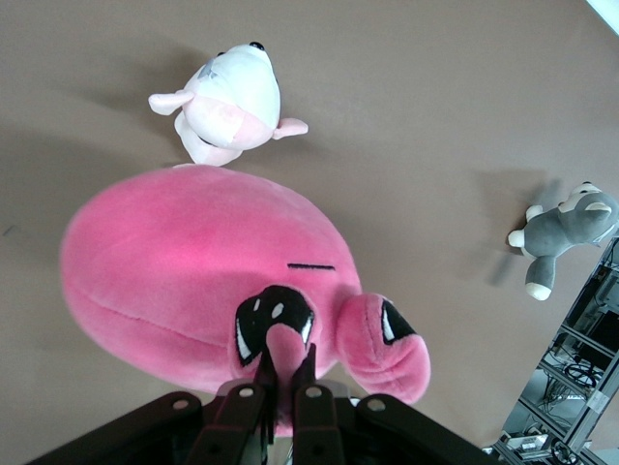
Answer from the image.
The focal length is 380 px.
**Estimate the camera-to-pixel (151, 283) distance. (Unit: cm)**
18.3

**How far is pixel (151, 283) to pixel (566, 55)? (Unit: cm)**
88.4

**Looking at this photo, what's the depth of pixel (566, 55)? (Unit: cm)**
73.3

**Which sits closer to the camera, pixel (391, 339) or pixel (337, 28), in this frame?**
pixel (391, 339)

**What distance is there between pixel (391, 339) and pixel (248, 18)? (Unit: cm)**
47.8

